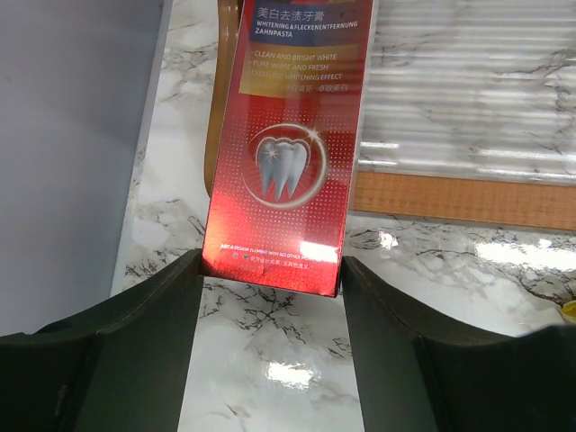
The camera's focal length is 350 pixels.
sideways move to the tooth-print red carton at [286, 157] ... 0.2 in to the right
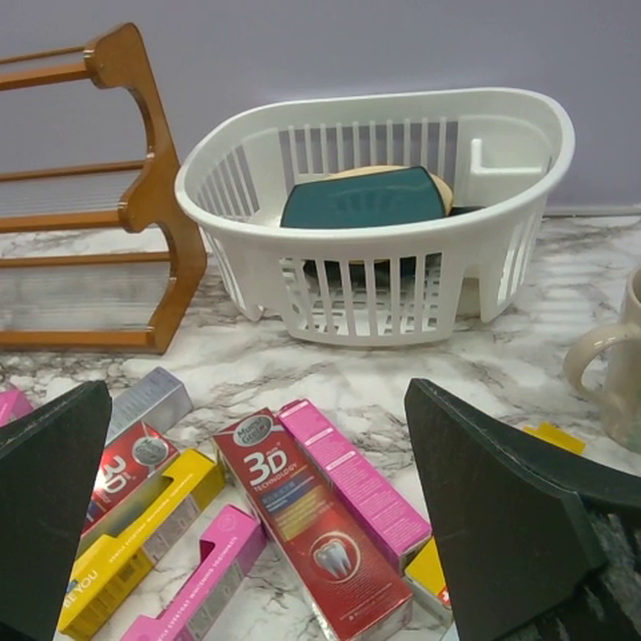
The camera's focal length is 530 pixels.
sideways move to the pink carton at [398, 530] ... 3.6 in to the right
